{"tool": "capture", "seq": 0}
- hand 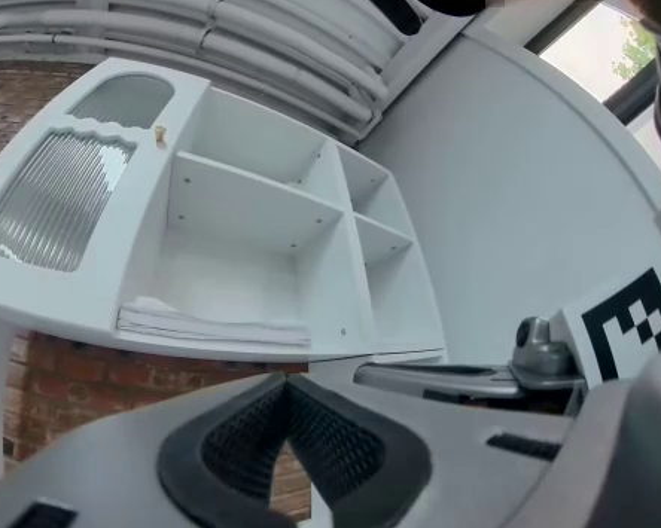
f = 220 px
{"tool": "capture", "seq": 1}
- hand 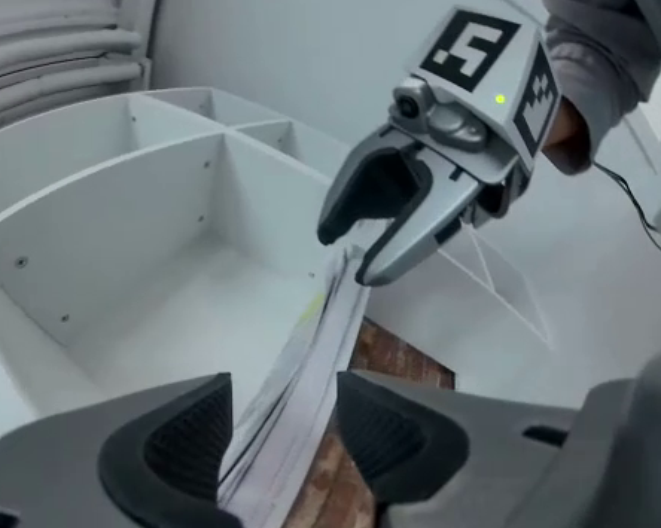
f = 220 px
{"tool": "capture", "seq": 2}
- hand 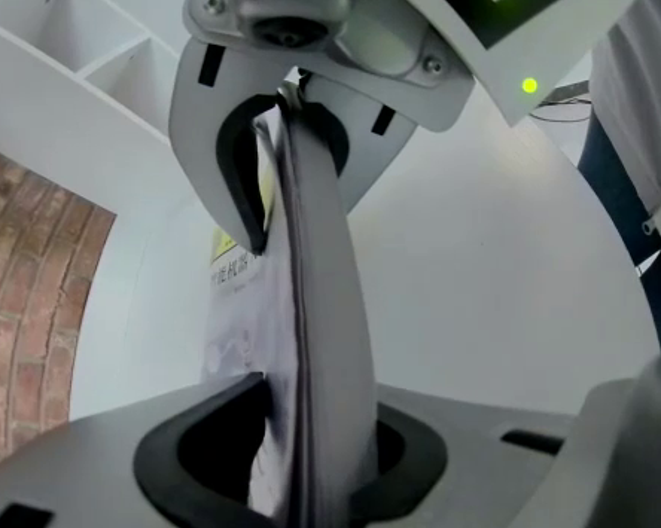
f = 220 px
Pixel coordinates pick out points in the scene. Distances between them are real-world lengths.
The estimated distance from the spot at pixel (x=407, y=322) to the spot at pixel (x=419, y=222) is 6.0 cm.
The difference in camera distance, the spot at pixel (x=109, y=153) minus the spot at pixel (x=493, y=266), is 10.5 cm.
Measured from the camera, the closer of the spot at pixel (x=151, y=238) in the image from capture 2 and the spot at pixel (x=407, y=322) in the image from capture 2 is the spot at pixel (x=407, y=322) in the image from capture 2.
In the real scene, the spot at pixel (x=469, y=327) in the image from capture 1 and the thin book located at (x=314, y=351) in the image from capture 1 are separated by 43.6 cm, point to point.
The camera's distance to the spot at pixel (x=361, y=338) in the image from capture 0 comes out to 41.4 cm.
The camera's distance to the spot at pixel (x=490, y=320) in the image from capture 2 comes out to 9.9 cm.
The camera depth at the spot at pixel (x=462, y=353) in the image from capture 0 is 79.1 cm.
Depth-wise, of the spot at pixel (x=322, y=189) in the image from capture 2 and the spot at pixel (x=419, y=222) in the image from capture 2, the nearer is the spot at pixel (x=322, y=189) in the image from capture 2.
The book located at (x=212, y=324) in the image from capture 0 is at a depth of 24.1 cm.
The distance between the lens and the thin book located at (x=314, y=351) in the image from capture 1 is 13.8 cm.
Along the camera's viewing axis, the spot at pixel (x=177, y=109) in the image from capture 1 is 33.8 cm out.
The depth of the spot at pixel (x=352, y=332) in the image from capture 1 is 17.1 cm.
